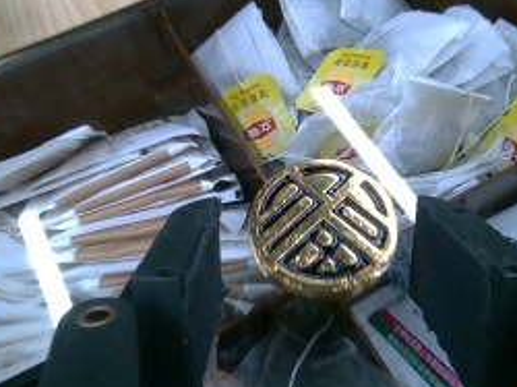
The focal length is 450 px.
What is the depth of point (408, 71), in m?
0.153
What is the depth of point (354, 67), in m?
0.169
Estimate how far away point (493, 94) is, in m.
0.163
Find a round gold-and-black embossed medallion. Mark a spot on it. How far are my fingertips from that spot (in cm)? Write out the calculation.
Where the fingertips would meet: at (314, 224), depth ≈ 11.2 cm
Round gold-and-black embossed medallion: at (323, 222), depth ≈ 9.5 cm
Ahead = object depth - fingertip depth = 9.5 - 11.2 = -1.7 cm
Right of the fingertips ≈ 0.1 cm
Down from the fingertips ≈ -0.1 cm
Total distance = sqrt(ahead^2 + right^2 + down^2) = sqrt((-1.7)^2 + 0.1^2 + (-0.1)^2) = 1.7 cm
